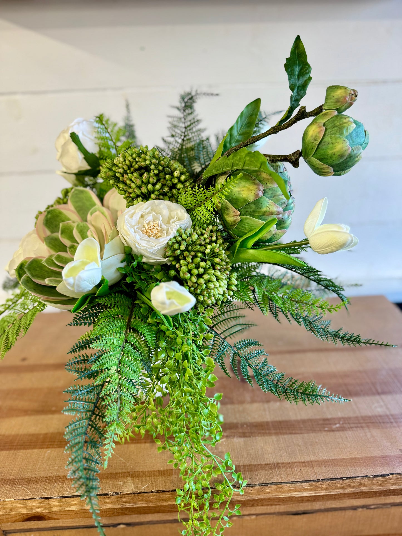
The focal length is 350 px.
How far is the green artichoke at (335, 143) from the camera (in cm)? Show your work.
Edges: (302, 141), (368, 141)
Physical span ≈ 7.8 cm
Apparent span = 368 - 302 = 66 px
Distance from the camera = focal length × physical span / apparent span = 350 × 7.8 / 66 = 41.4 cm
